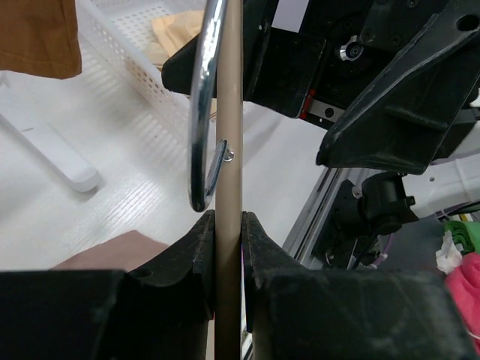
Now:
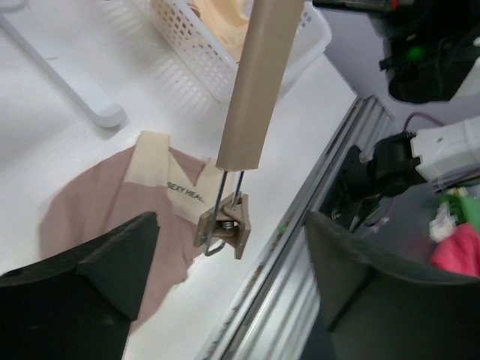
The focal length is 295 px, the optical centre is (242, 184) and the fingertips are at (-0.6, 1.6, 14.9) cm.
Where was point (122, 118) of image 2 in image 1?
[98, 180]
